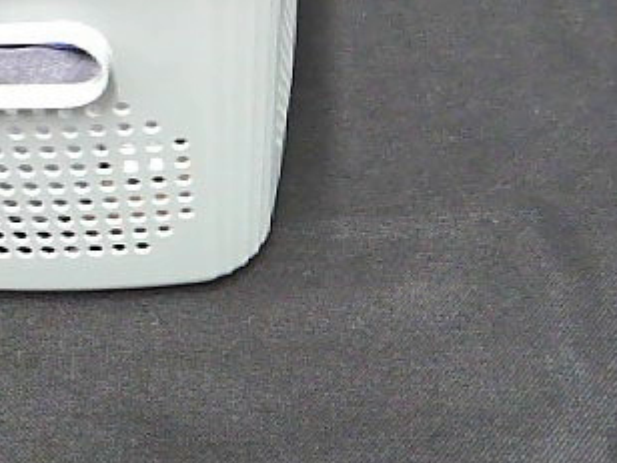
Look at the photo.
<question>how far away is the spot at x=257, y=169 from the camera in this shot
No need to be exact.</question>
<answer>42 cm.</answer>
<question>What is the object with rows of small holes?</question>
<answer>It is a plastic basket.</answer>
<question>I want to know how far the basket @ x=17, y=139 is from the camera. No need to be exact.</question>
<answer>36 cm.</answer>
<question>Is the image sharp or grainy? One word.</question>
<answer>Grainy</answer>
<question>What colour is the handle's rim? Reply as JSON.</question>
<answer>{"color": "white"}</answer>
